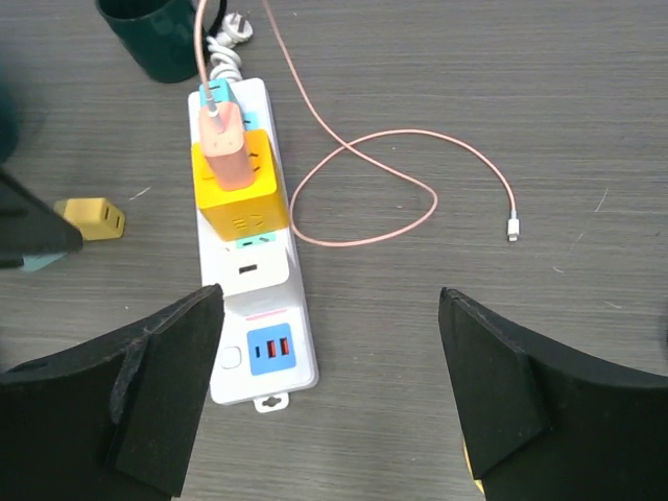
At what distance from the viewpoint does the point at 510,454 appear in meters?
0.087

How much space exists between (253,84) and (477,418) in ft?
1.248

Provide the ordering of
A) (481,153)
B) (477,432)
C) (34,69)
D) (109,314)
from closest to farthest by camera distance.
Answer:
1. (477,432)
2. (109,314)
3. (481,153)
4. (34,69)

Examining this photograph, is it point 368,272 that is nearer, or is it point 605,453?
point 605,453

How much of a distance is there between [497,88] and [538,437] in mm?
412

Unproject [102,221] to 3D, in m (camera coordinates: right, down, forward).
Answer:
(-0.205, -0.025, 0.357)

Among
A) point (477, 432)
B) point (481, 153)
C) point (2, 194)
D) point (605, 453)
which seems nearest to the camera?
point (605, 453)

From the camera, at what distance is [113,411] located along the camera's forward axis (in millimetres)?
79

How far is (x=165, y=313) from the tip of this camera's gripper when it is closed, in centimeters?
5.7

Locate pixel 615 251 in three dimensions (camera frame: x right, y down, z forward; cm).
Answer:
(23.5, 0.1, 34.0)

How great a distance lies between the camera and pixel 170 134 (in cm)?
42.8

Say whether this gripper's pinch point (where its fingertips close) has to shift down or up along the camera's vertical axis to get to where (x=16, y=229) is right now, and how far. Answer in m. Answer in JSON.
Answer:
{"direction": "up", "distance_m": 0.029}

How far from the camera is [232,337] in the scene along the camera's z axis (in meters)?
0.311

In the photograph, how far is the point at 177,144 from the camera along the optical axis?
422 millimetres

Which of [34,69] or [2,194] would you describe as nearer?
[2,194]

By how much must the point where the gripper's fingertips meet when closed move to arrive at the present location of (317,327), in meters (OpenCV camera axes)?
(-0.012, 0.046, 0.189)

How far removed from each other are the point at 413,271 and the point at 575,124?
0.218m

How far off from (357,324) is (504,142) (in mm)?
223

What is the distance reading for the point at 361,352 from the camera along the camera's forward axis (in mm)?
328

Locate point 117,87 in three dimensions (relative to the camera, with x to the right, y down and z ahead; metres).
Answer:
(-0.248, -0.185, 0.460)

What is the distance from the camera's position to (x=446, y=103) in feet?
1.349

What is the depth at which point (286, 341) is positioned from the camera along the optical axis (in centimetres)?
30.7

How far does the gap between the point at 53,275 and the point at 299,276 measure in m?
0.242

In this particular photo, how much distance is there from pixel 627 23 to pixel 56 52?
0.651 meters

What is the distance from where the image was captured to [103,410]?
0.076 meters

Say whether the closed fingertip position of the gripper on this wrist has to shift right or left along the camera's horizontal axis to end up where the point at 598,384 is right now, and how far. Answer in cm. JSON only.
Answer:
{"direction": "right", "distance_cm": 4.3}

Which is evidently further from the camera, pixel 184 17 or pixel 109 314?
pixel 184 17
